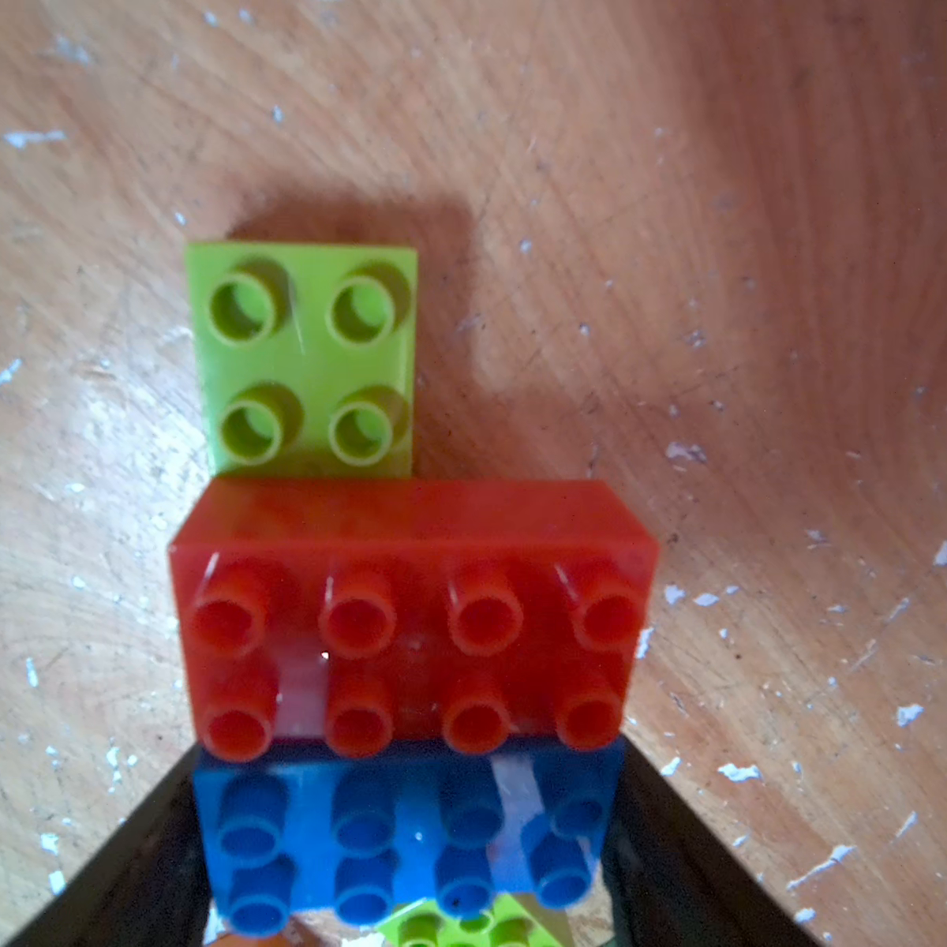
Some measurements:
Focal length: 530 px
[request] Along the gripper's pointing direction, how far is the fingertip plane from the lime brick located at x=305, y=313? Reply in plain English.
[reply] Moving straight along its axis, the tool tip reaches the level of the lime brick located at x=305, y=313 after 1.3 cm.
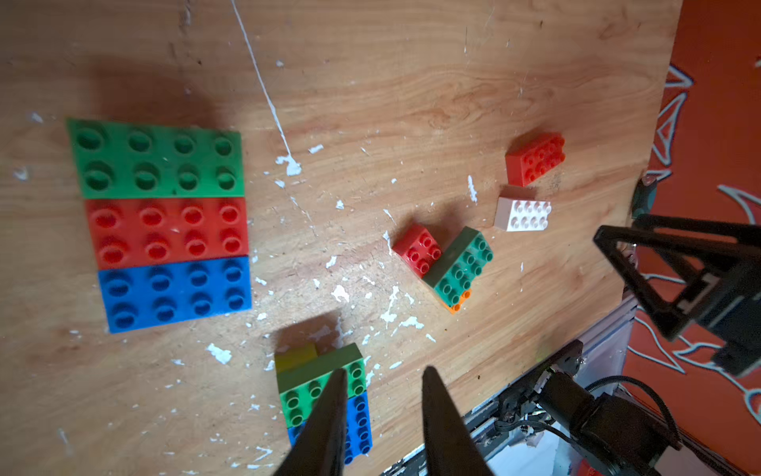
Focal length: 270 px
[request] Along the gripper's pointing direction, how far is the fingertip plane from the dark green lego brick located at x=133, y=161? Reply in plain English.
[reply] Moving straight along its axis, the tool tip reaches the level of the dark green lego brick located at x=133, y=161 after 5.9 cm.
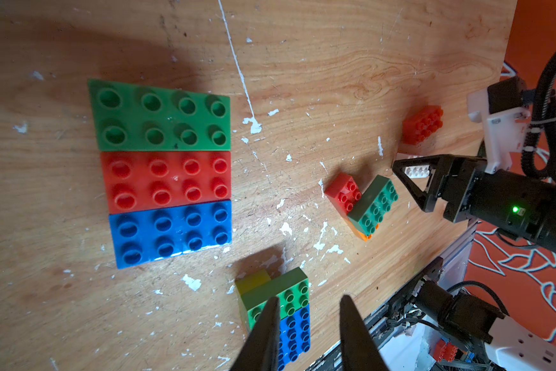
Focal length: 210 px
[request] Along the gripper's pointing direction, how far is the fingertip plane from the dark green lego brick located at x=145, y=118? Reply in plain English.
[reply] Moving straight along its axis, the tool tip reaches the level of the dark green lego brick located at x=145, y=118 after 5.3 cm.
